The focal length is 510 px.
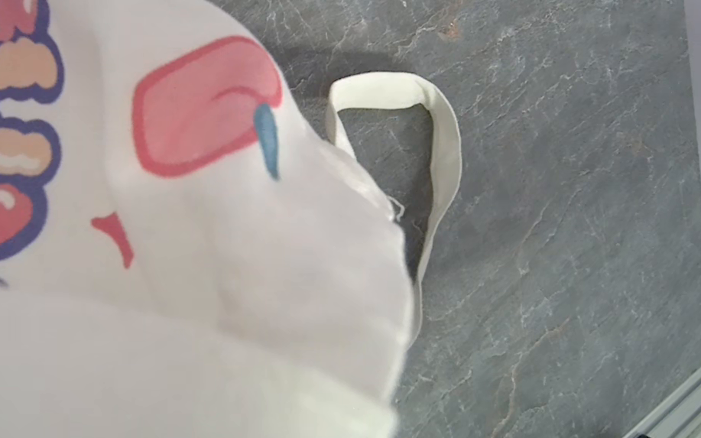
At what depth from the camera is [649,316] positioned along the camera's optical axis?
24.18 inches

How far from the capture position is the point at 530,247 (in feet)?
1.61

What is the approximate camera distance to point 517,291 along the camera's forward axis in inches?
19.23

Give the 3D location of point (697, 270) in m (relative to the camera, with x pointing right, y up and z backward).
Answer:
(0.348, -0.043, -0.660)

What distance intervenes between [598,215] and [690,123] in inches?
6.54

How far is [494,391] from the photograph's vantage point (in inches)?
19.19

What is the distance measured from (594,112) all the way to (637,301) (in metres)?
0.19

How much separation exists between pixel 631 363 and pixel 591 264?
0.12 meters

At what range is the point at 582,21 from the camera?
1.623 ft

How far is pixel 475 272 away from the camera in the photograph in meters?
0.45

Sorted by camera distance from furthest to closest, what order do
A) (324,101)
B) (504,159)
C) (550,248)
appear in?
(550,248), (504,159), (324,101)

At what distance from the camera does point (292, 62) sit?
32.3 cm

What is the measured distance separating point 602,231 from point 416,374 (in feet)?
0.78

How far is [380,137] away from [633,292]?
34.5cm

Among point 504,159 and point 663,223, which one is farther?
point 663,223

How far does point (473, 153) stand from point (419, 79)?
79 millimetres

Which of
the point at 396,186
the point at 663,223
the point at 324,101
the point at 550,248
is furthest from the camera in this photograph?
the point at 663,223

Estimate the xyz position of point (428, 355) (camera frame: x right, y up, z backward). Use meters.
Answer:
(0.052, -0.095, -0.434)

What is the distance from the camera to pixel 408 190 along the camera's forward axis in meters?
0.40

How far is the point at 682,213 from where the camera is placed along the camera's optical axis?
24.77 inches

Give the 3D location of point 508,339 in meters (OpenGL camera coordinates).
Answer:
(0.122, -0.090, -0.489)

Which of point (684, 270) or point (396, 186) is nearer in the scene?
point (396, 186)

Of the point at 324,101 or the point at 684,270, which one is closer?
the point at 324,101
